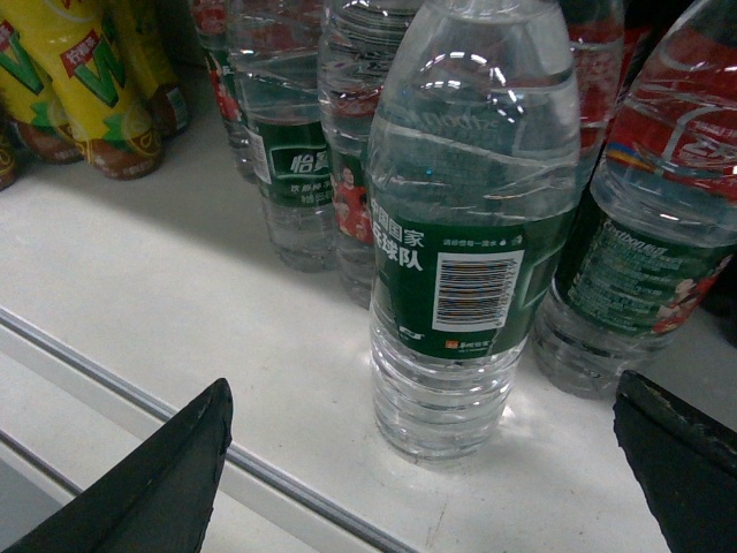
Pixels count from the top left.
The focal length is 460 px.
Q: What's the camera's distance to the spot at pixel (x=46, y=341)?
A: Roughly 29.0 cm from the viewpoint.
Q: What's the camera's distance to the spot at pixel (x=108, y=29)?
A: Roughly 33.4 cm from the viewpoint.
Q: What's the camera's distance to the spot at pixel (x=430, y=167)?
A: Roughly 10.9 cm from the viewpoint.
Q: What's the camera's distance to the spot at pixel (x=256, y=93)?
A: Roughly 23.3 cm from the viewpoint.
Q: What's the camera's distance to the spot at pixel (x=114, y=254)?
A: Roughly 34.1 cm from the viewpoint.
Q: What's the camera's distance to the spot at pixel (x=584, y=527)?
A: Roughly 21.0 cm from the viewpoint.
